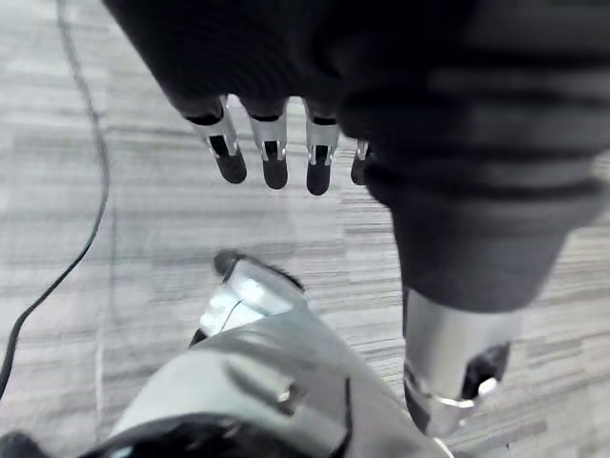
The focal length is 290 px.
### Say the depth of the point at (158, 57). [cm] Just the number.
6.5

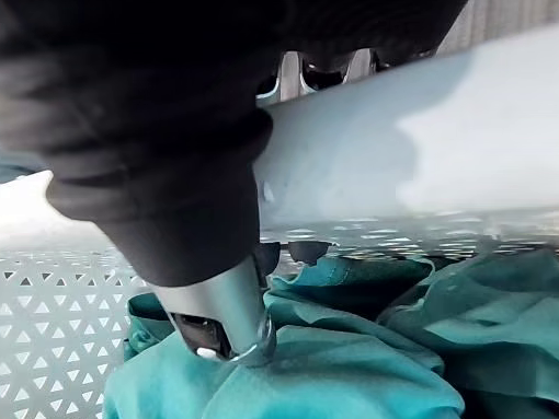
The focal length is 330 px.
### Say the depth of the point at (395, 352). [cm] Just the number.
9.0

